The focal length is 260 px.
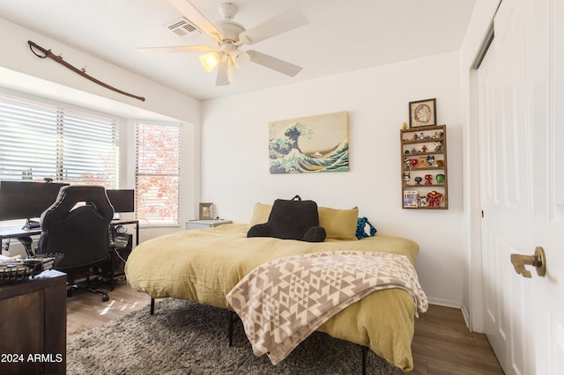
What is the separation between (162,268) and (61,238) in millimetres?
1182

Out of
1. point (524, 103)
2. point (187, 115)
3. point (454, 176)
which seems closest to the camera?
point (524, 103)

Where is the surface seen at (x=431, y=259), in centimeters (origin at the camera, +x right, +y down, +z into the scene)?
(154, 74, 269)

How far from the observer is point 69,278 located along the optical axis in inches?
108

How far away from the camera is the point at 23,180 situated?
276 centimetres

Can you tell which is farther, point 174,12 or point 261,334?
point 174,12

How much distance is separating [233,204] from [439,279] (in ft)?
8.95

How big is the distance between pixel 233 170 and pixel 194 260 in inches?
85.2

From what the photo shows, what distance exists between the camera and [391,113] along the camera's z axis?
9.52 feet

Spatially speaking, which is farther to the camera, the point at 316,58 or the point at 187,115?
the point at 187,115

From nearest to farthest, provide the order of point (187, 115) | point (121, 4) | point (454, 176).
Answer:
point (121, 4)
point (454, 176)
point (187, 115)

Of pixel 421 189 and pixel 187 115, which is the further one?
pixel 187 115

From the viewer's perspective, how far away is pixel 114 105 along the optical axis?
3236 mm

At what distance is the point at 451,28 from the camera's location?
89.8 inches

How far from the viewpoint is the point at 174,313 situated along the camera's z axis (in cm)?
235

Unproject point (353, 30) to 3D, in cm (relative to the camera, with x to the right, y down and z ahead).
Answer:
(64, -139, 231)

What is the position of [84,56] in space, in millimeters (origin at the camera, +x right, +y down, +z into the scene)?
(-2070, -1369, 2730)

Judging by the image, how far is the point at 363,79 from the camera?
9.99 ft

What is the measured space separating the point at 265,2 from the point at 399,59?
164 cm

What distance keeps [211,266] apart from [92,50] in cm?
258

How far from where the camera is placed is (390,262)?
1604 mm

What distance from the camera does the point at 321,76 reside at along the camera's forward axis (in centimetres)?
324

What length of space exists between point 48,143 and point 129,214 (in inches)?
50.2
